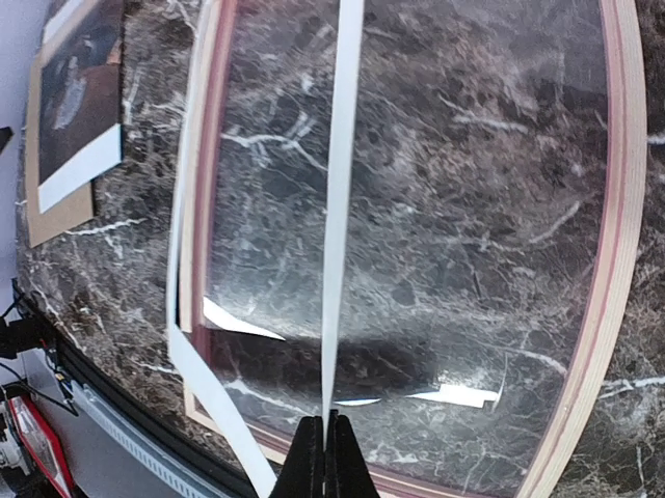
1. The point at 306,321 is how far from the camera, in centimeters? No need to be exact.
27 centimeters
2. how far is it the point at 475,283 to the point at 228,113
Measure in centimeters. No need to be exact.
24 centimeters
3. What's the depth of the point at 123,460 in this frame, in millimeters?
449 millimeters
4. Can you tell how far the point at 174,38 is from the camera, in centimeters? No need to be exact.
31 centimeters
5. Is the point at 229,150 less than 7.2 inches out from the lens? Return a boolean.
false
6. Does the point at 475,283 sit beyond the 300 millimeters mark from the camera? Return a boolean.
false
